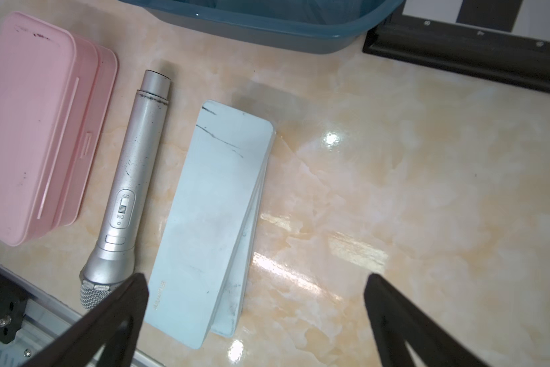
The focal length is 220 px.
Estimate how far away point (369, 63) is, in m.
0.206
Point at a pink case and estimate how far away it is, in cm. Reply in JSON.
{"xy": [49, 85], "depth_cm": 20.3}
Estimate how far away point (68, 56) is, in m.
0.200
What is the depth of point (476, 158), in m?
0.193
